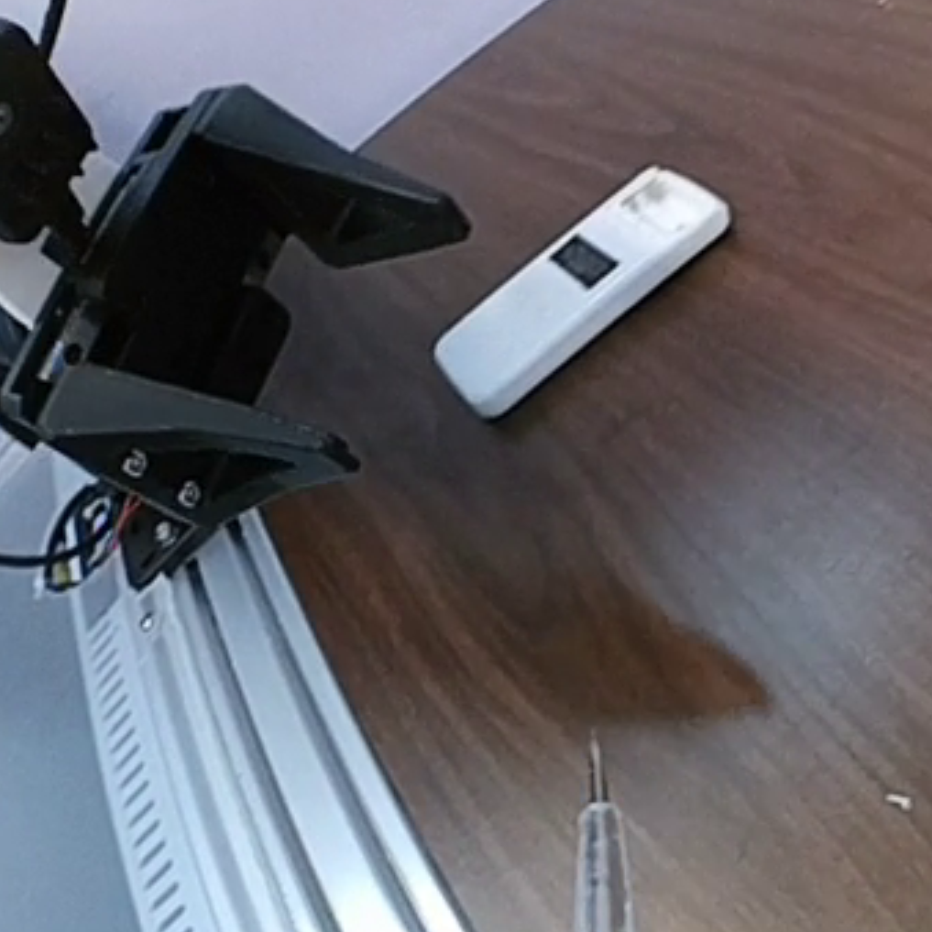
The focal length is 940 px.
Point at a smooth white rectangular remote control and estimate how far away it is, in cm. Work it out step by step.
Location: (663, 218)
Edges: (457, 386), (699, 187)
Size in the image = √((699 - 457)² + (386 - 187)²) = 313 px
True size ≈ 13.1 cm
Distance = focal length × true size / size in the image = 940 × 13.1 / 313 = 39.3 cm
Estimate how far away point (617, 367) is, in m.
0.361
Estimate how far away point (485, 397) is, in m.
0.366
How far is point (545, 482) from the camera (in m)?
0.345
